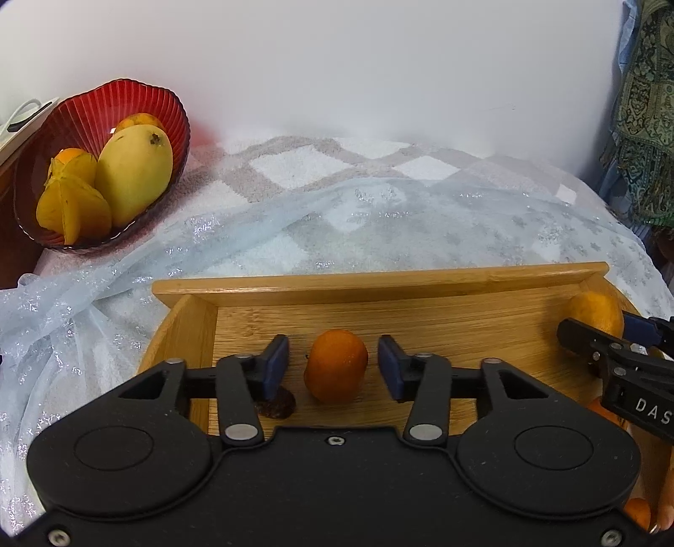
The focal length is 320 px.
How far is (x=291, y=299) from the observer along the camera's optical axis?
19.4 cm

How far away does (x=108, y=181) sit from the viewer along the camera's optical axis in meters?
0.210

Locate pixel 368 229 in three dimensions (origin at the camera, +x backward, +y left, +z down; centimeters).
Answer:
(-26.8, -2.9, -3.0)

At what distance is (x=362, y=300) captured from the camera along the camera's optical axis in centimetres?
20.1

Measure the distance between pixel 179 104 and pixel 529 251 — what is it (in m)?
0.397

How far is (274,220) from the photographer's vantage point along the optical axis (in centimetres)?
25.8

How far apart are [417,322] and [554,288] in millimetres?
134

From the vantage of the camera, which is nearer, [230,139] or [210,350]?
[210,350]

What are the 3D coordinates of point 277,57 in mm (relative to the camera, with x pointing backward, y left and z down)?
(-330, 73, -262)

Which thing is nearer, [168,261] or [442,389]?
[442,389]

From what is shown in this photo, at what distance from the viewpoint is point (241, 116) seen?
38.6cm

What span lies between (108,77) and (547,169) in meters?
0.708

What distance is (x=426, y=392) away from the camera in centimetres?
7.8

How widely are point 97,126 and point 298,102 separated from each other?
269 millimetres

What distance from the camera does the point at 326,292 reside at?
0.632ft

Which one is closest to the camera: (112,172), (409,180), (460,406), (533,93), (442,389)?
(442,389)

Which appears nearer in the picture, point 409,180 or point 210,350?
point 210,350

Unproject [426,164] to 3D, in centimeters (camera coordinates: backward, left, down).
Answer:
(-38.2, -11.9, -13.0)

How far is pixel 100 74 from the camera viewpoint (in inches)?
11.07

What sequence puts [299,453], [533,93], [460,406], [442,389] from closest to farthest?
[299,453], [442,389], [460,406], [533,93]

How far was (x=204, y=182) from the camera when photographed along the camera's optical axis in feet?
1.031

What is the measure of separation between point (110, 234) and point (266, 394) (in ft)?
0.778

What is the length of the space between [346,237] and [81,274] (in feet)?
0.720
